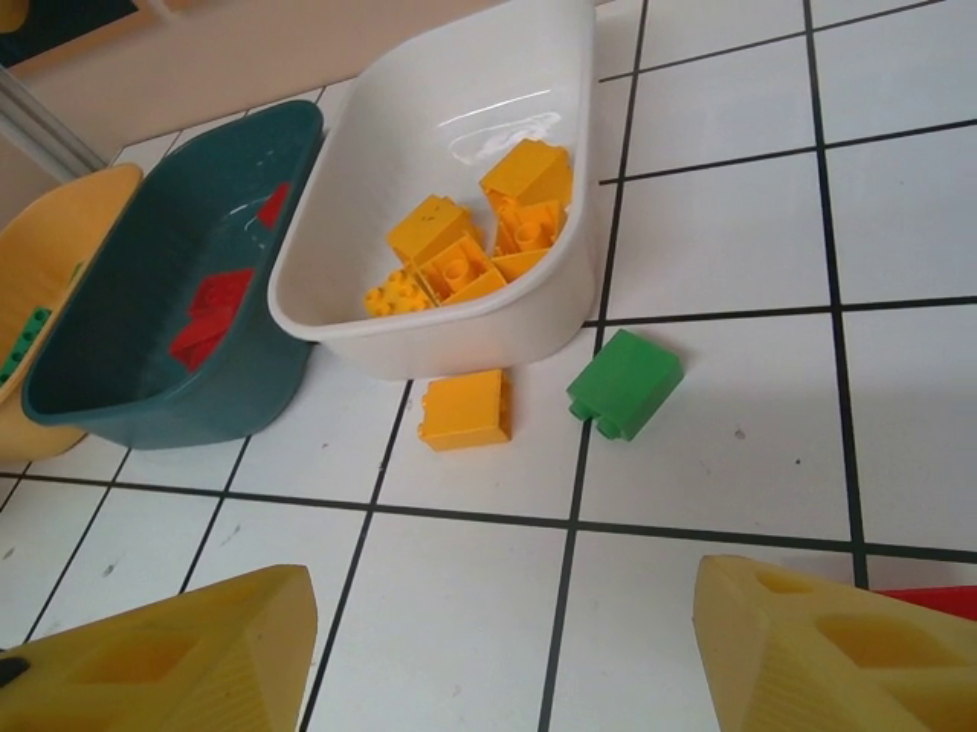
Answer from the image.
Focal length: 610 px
- the white container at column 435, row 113 alignment move from the tool axis: Left by 1.6 inches; up by 1.9 inches
- end effector approach offset of the teal tray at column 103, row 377: 10.9 inches
- the teal tray L/R of the fingertips: Left
- the yellow lego at column 466, row 407 lateral displacement from the gripper axis: Left by 0.5 inches
- gripper approach distance the green lego at column 629, row 380: 6.1 inches
